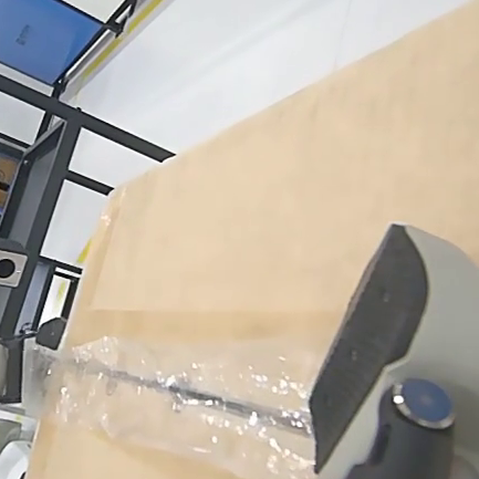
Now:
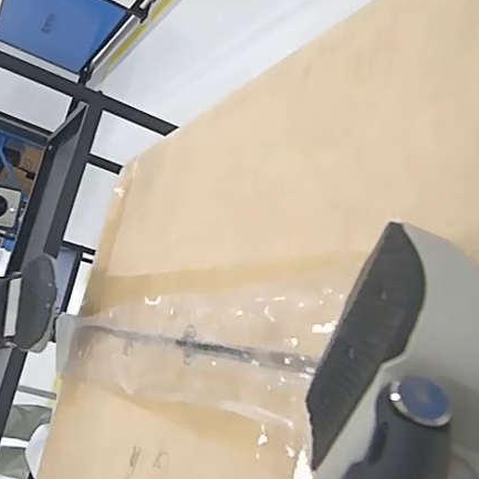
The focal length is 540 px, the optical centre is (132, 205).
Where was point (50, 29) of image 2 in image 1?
[25, 40]
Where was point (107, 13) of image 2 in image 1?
[83, 27]
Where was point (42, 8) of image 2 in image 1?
[17, 19]
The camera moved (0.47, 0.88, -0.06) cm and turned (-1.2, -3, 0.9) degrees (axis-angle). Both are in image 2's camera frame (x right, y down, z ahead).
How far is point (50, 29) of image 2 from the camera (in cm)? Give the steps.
In image 1: (25, 40)
Lens distortion: small
Corrected for the turn = (25, 40) rotated by (1.2, 3, -0.9) degrees = (51, 31)
Disparity in y = 31 − 29 = 2 px, too small to triangulate
Estimated depth ≈ 344.6 cm
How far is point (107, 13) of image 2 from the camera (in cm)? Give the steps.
In image 1: (83, 27)
Lens distortion: small
Corrected for the turn = (83, 27) rotated by (1.2, 3, -0.9) degrees = (108, 16)
Disparity in y = 16 − 13 = 3 px, too small to triangulate
Estimated depth ≈ 318.0 cm
